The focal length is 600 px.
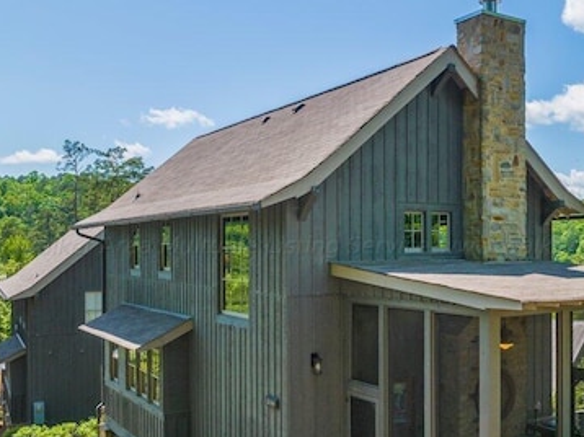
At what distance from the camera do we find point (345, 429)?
8.59m

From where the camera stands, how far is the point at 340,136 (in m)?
9.10

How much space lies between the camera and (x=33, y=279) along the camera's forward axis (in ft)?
69.6

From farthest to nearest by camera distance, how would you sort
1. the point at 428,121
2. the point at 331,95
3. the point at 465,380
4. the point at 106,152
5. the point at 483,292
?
the point at 106,152
the point at 331,95
the point at 428,121
the point at 465,380
the point at 483,292

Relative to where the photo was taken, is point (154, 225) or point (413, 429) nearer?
point (413, 429)

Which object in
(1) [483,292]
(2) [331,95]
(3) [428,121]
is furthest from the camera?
(2) [331,95]

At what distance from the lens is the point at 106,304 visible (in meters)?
16.1

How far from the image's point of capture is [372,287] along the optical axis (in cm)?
821

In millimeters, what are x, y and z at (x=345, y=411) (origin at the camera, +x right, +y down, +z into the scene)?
(777, 2806, 8607)

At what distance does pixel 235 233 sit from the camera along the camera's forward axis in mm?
10046

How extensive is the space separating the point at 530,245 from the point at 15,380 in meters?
18.4

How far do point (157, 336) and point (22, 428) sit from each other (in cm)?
1127

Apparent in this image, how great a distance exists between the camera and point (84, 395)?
21840mm

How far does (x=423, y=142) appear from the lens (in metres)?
9.63

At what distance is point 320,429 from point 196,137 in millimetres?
11810

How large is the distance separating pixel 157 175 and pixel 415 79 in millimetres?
9878

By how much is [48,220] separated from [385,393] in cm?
5861

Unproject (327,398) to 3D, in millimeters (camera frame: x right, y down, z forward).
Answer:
(513, 2589, 8549)

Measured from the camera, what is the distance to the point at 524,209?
9.82 m

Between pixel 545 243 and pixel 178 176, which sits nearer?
pixel 545 243

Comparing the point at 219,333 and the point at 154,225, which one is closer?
the point at 219,333

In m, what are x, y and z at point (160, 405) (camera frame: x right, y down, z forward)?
(-2.43, 3.50, 11.41)

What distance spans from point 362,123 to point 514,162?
2.76 metres
